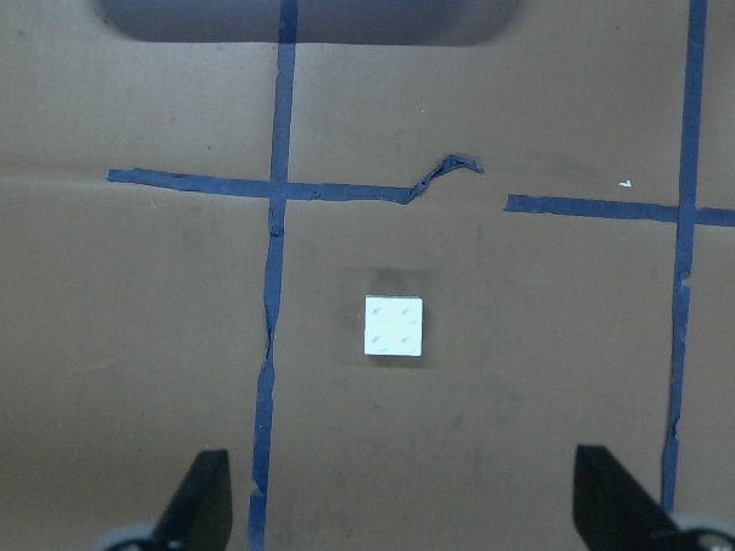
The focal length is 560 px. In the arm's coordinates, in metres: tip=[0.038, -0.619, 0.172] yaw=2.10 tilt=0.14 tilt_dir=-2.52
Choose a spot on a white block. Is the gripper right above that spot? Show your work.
White block: pixel (394, 318)
Going straight down, the gripper lands at: (383, 371)
Gap right in the image ≈ 0.006 m
Gap up in the image ≈ 0.032 m
Image right, in the arm's axes = (cos(yaw), sin(yaw)) = (cos(2.10), sin(2.10)) = (-0.505, 0.863)
Image up, in the arm's axes = (-sin(yaw), cos(yaw)) = (-0.863, -0.505)
Move = gap right * image right + gap up * image up = 0.006 * (-0.505, 0.863) + 0.032 * (-0.863, -0.505) = (-0.031, -0.011) m
Goal = tip + move = (0.038, -0.619) + (-0.031, -0.011) = (0.007, -0.630) m
Distance to move = sqrt((-0.031)^2 + (-0.011)^2) = 0.033 m
Lined up (within 0.02 m)? 0.033 >= 0.02, so no
